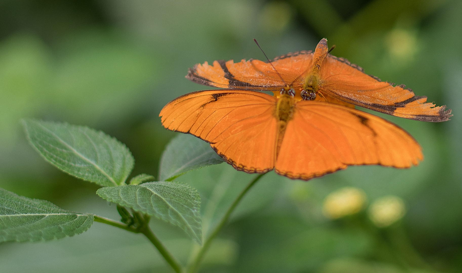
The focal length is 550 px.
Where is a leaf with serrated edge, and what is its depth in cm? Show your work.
Pixel: (81, 152)
Opposite edges: (24, 128), (131, 171)
Size in the image = √((131 − 24)² + (171 − 128)²) = 115 px
Physical size ≈ 3.6 cm
Distance = focal length × physical size ÷ size in the image = 550 × 3.6 ÷ 115 = 17.2 cm
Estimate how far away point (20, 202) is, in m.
0.15
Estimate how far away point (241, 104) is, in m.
0.17
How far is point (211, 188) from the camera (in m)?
0.23
